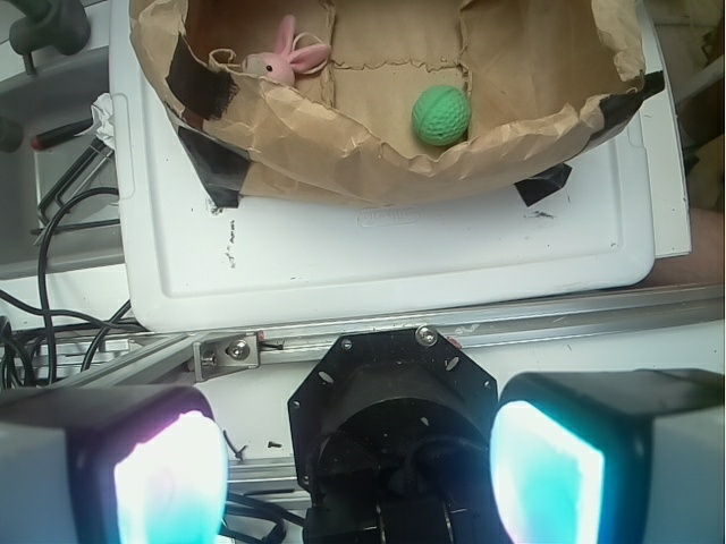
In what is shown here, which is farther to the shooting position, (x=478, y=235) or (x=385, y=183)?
(x=478, y=235)

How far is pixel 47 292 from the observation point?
30.3 cm

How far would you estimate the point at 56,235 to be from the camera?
30.4cm

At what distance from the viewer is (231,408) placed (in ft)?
0.953

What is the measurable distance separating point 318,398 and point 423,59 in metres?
0.269

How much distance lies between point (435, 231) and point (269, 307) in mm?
139

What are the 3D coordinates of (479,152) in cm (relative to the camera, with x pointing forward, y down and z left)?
(14.8, -5.0, -5.4)

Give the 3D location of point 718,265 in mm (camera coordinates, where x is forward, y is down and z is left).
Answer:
(288, -10, -321)

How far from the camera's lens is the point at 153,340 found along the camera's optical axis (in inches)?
11.40

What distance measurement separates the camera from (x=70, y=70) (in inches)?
11.96

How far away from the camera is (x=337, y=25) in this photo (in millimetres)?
284

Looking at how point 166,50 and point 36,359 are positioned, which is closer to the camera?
point 166,50

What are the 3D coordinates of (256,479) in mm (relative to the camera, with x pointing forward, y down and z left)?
(292, 162, 70)

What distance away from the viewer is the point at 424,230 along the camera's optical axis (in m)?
0.285

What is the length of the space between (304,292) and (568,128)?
198mm

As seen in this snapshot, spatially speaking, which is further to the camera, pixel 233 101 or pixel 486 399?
pixel 486 399

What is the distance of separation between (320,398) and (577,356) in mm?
202

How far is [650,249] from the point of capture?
284 mm

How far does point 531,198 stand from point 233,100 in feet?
0.747

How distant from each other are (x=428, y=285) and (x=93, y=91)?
12.79 inches

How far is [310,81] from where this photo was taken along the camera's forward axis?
0.926 feet
